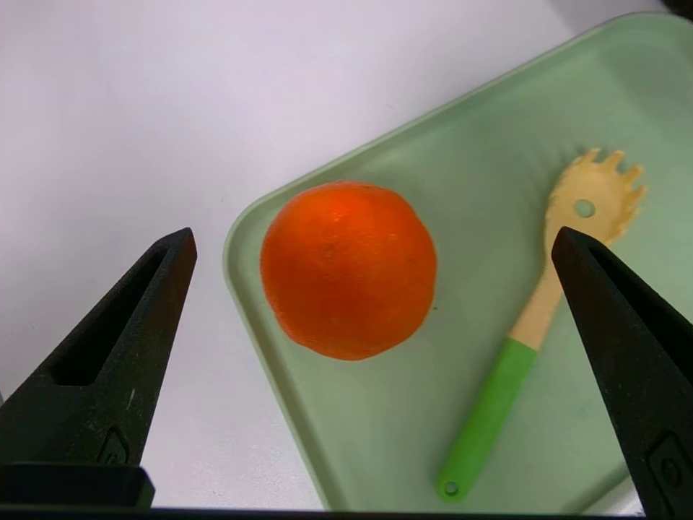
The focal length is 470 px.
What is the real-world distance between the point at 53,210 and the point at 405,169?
203mm

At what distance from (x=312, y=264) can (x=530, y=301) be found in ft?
0.36

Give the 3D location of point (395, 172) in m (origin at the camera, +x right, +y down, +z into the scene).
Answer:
(0.026, -0.046, 0.249)

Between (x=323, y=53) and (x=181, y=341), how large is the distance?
0.590 feet

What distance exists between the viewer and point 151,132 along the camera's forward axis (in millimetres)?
271

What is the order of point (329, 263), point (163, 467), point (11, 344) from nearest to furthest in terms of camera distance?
point (329, 263) < point (163, 467) < point (11, 344)

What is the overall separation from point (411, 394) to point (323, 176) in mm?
121

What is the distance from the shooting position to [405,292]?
6.75 inches

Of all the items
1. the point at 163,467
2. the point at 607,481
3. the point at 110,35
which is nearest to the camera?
the point at 607,481

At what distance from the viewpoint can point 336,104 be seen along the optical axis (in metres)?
0.26

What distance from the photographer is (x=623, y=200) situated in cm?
22.6

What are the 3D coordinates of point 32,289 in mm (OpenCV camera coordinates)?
(-177, 17, 257)

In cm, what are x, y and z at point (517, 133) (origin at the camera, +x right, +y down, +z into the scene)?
(8.9, -6.6, 24.7)

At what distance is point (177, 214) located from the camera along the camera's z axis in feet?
0.84

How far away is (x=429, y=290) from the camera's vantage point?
18.2 cm

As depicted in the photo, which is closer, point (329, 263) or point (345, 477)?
point (329, 263)

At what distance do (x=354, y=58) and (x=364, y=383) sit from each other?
0.18 m

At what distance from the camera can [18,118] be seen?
0.28 m

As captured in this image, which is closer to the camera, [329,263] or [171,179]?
[329,263]

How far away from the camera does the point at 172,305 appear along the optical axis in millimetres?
103

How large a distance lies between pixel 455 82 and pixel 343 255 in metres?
0.15

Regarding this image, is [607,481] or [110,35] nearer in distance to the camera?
[607,481]

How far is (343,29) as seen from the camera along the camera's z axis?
0.27m
